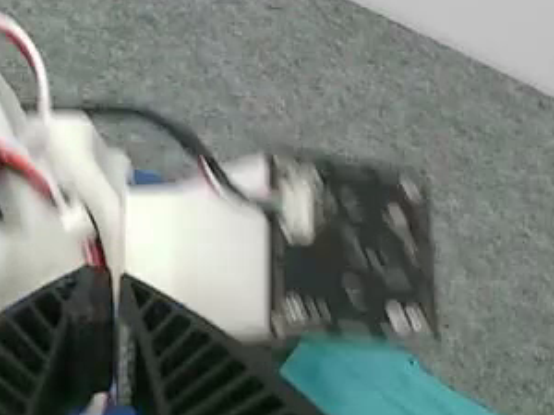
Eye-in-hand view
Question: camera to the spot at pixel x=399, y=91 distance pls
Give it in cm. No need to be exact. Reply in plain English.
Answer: From the lens, the spot at pixel x=399, y=91 is about 56 centimetres away.

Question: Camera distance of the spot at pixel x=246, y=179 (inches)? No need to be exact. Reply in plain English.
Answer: The spot at pixel x=246, y=179 sits 7 inches from the camera.

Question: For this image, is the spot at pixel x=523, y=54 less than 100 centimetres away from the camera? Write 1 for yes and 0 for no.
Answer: 1

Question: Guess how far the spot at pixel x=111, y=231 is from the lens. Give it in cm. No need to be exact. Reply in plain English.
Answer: Looking through the camera, the spot at pixel x=111, y=231 is about 18 centimetres away.

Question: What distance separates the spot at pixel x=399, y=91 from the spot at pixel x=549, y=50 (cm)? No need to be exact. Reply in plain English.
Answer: The distance of the spot at pixel x=399, y=91 from the spot at pixel x=549, y=50 is about 12 centimetres.

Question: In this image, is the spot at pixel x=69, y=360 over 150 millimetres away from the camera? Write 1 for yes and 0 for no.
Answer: 0

